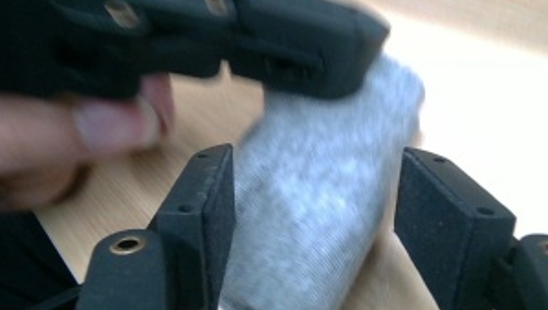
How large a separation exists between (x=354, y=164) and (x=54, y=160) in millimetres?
77

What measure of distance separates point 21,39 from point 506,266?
9.6 cm

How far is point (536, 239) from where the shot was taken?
0.202 ft

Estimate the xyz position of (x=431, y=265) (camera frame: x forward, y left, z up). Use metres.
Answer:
(0.074, -0.030, -0.021)

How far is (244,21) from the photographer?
0.097m

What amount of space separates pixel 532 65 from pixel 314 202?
0.103m

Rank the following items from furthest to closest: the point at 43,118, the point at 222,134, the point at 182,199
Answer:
the point at 222,134
the point at 43,118
the point at 182,199

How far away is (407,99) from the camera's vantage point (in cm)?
10.3

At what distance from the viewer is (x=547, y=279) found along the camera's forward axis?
0.172 feet

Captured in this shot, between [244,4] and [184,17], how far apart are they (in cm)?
1.7

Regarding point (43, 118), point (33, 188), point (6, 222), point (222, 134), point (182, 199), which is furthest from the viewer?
point (6, 222)

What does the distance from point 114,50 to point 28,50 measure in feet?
0.056

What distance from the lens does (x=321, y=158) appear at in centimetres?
9.9

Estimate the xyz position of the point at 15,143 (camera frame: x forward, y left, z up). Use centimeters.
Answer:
(9.6, 6.1, 0.3)

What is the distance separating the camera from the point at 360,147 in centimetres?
10.0

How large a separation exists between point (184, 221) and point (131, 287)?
0.014m

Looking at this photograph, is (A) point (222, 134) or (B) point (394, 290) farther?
(A) point (222, 134)

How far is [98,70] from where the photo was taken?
8.4 cm

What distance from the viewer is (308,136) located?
98mm

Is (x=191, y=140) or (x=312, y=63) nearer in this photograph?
(x=312, y=63)

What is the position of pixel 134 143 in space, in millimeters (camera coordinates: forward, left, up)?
(106, 37, 3)

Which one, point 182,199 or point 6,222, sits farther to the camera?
point 6,222

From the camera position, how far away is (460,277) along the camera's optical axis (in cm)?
6.4
